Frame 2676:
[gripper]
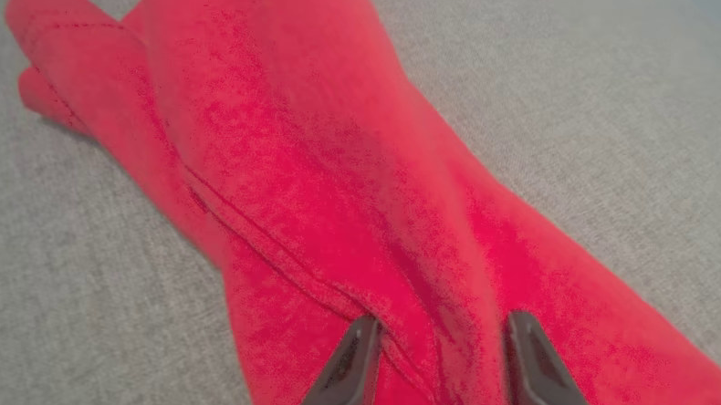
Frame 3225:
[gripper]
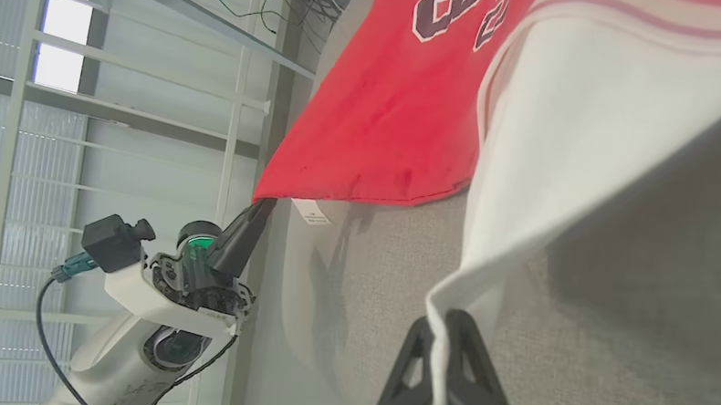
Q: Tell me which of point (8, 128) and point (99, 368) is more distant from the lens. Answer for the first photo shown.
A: The farther one is point (8, 128).
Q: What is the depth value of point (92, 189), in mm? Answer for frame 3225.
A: It's 1685 millimetres away.
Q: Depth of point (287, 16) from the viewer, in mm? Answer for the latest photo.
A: I'd estimate 1703 millimetres.
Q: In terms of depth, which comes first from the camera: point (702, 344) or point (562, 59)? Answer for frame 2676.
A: That would be point (702, 344).
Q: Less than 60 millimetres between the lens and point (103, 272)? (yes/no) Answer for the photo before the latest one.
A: No
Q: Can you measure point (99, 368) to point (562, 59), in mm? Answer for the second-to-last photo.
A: About 187 millimetres apart.
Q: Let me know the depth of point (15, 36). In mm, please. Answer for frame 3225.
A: Looks like 1586 millimetres.
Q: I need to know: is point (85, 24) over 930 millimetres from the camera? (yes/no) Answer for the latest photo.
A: Yes
